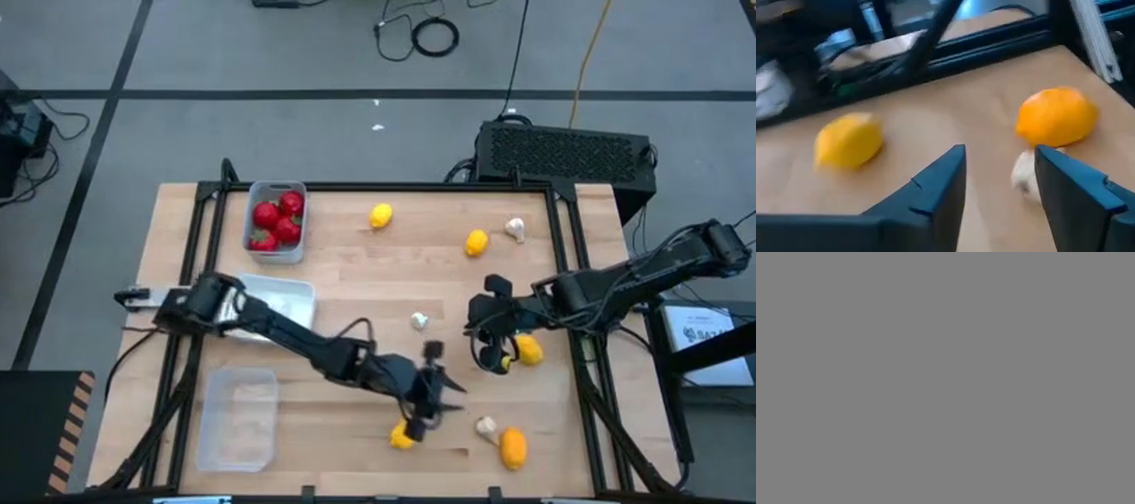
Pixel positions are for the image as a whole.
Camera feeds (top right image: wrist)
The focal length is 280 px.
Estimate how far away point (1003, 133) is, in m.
0.295
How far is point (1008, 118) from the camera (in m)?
0.311
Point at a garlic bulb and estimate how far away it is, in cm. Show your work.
Location: (1024, 173)
Endpoints: (1021, 154), (1027, 197)
Apparent size = sqrt((1027 - 1021)^2 + (197 - 154)^2) = 43 px
Real size ≈ 3.4 cm
Depth = focal length * real size / apparent size = 280 * 3.4 / 43 = 22.1 cm
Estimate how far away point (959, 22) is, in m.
0.522
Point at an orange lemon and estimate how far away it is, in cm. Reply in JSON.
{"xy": [1058, 116], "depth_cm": 24.5}
